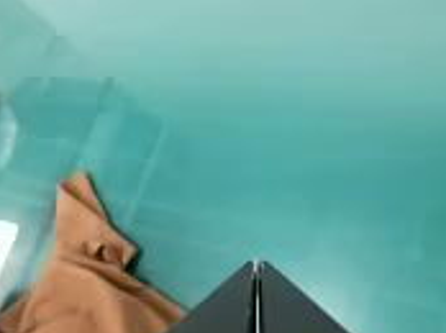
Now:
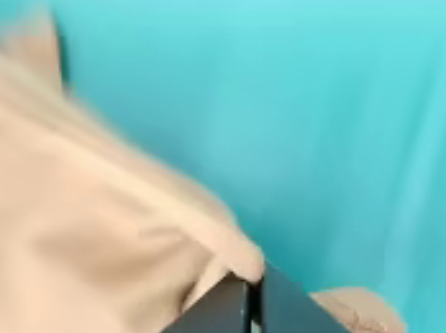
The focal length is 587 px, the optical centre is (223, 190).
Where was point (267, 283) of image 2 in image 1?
on the gripper
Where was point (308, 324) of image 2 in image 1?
on the gripper
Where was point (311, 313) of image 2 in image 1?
on the gripper
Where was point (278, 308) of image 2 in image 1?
on the gripper
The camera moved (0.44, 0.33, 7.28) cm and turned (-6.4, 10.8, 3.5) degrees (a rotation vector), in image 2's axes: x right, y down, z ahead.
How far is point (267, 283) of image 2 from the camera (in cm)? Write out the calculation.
In image 1: it moves with the camera, so can't triangulate
Depth by eye ≈ 14.9 cm
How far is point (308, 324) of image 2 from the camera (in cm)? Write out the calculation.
In image 1: it moves with the camera, so can't triangulate
Depth by eye ≈ 12.3 cm
